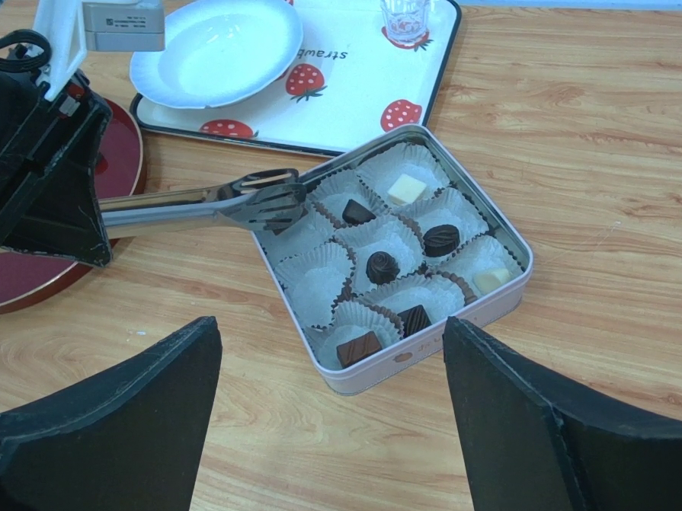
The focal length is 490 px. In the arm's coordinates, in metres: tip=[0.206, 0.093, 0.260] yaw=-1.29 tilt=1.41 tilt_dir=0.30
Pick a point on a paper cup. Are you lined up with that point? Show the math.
Paper cup: at (357, 318)
Spot straight below the gripper: (385, 465)
Offset right in the image ≈ -0.014 m
Offset up in the image ≈ 0.108 m
Image right, in the arm's axes = (cos(yaw), sin(yaw)) = (cos(-1.29), sin(-1.29)) = (0.277, -0.961)
Image up, in the arm's axes = (-sin(yaw), cos(yaw)) = (0.961, 0.277)
Move = offset right * image right + offset up * image up = -0.014 * (0.277, -0.961) + 0.108 * (0.961, 0.277) = (0.100, 0.043) m
Goal = tip + move = (0.206, 0.093) + (0.100, 0.043) = (0.306, 0.136) m
Length of the move = sqrt(0.100^2 + 0.043^2) = 0.109 m
Lined up (within 0.02 m)? 0.109 >= 0.02, so no
